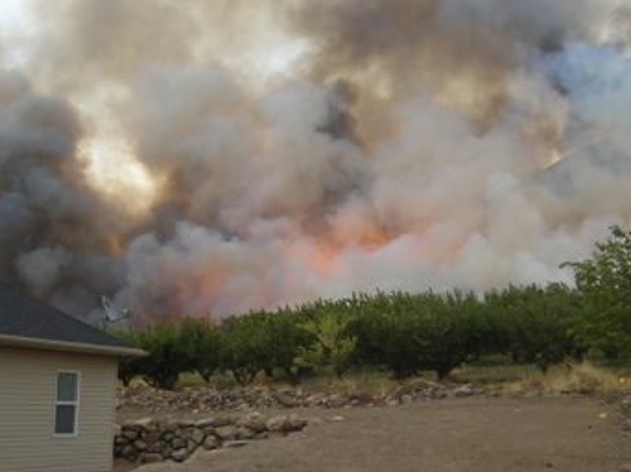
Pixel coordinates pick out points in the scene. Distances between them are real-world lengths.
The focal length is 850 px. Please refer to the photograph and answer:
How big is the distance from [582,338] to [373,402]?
695 cm

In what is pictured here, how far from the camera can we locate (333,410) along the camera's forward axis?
2675cm

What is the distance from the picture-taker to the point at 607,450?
16.7 m

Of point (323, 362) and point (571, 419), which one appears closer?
point (571, 419)

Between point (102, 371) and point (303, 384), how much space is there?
21.6 m

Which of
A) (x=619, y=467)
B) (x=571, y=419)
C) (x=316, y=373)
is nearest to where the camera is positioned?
(x=619, y=467)

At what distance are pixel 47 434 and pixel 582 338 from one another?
1663cm

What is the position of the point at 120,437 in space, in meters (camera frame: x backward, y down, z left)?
(-23.47, 5.42, 5.23)

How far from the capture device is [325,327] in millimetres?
35695

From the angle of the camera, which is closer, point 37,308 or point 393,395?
point 37,308

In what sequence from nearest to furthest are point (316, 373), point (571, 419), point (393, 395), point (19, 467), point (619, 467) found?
point (619, 467) → point (19, 467) → point (571, 419) → point (393, 395) → point (316, 373)

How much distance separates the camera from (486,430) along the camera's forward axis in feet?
65.5

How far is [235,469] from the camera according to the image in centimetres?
1617

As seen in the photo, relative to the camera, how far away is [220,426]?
2245 centimetres

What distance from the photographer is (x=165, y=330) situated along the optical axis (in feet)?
141

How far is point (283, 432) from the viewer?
21510 mm

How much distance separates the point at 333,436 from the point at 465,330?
63.4ft

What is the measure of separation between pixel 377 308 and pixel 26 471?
85.9 ft

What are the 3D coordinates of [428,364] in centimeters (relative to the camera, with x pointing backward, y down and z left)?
(-3771, 561, -499)

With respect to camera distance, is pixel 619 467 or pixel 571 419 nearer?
pixel 619 467

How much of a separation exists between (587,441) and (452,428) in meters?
3.46

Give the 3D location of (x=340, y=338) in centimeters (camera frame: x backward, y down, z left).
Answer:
(-3806, 452, -112)

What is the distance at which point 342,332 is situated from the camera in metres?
39.4
